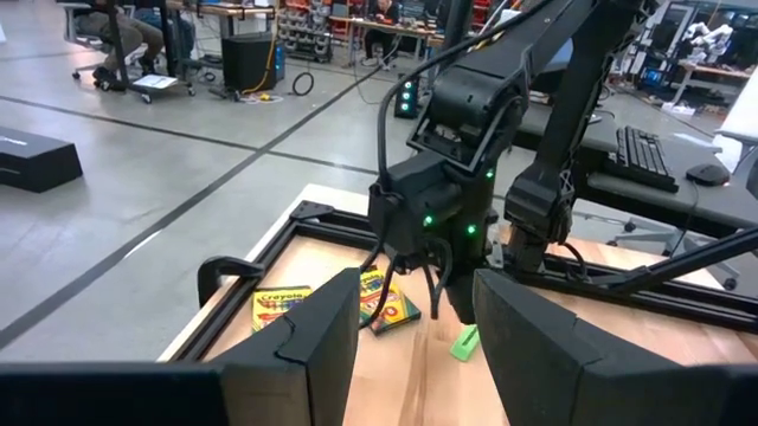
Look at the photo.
| fingertips to the small green block at 467,341 | Right: 92 millimetres / down: 248 millimetres / forward: 292 millimetres. |
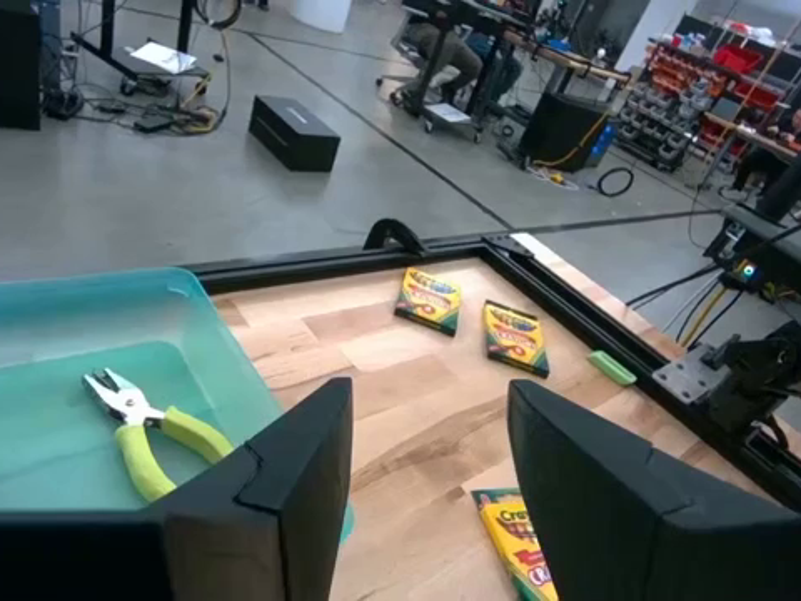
| fingertips to the teal tray at 7,444 | Left: 243 millimetres / down: 139 millimetres / forward: 185 millimetres. |
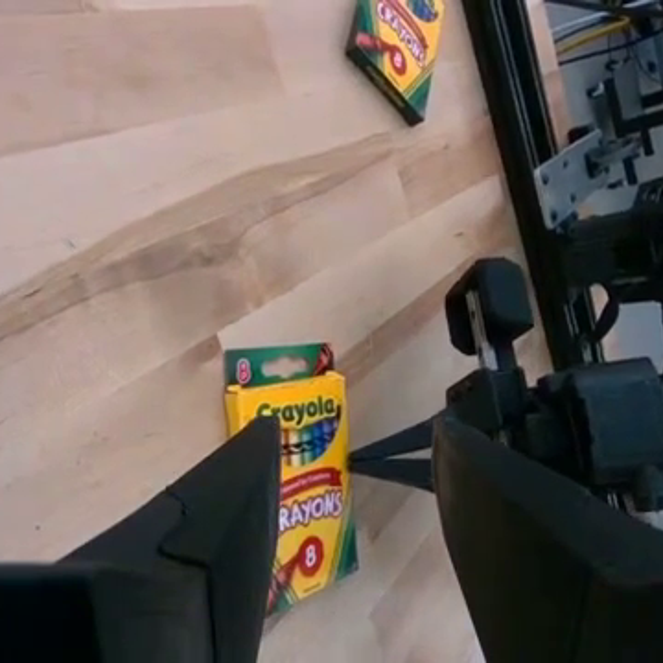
| fingertips to the yellow crayon box at 395,37 | Right: 43 millimetres / up: 102 millimetres / forward: 295 millimetres. |
